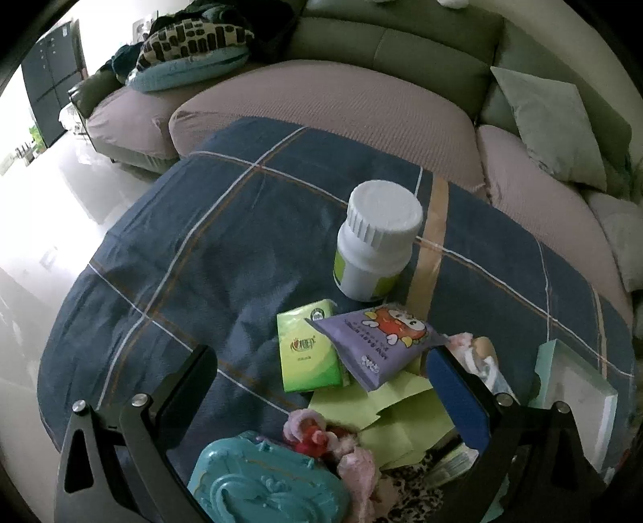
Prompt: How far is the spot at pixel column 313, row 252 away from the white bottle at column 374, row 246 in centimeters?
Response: 8.9 centimeters

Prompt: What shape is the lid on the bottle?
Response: Round, like a short cylinder

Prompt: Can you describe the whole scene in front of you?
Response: A table covered with a dark blue cloth with white and tan stripes stands in front of a green and pink sofa with cushions on it. On the table are a white bottle, a green packet, a purple packet with a cartoon on it, yellow-green paper, a teal object and some other small items. A shiny pale floor is visible on the left.

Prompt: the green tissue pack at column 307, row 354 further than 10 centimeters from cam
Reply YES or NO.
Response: YES

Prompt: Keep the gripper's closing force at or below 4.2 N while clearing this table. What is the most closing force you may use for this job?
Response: 4.2 N

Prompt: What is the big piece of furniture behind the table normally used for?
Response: Sitting or lounging

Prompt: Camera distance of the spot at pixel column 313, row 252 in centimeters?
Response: 23.3 centimeters

